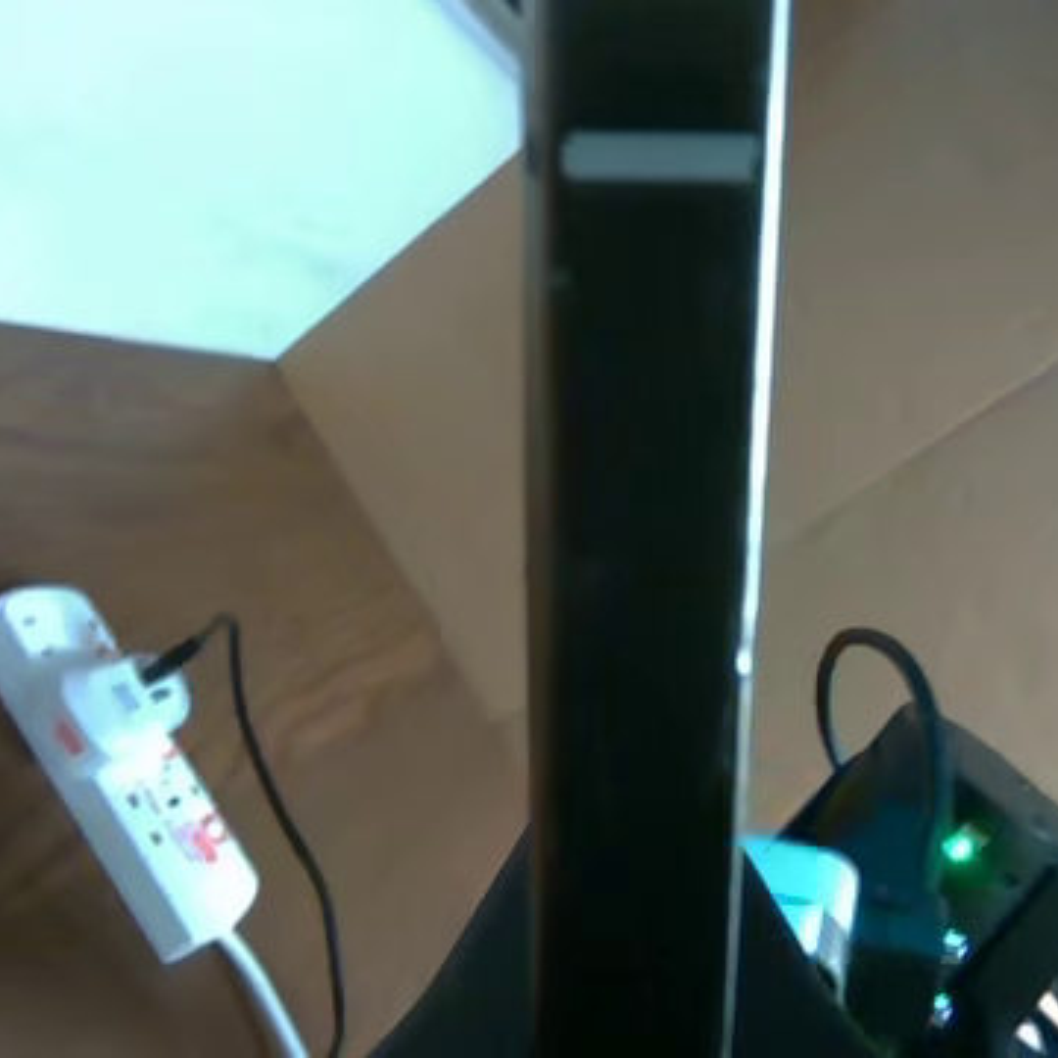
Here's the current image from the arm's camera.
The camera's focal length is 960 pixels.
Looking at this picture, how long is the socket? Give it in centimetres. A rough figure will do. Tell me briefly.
About 20 centimetres, I think.
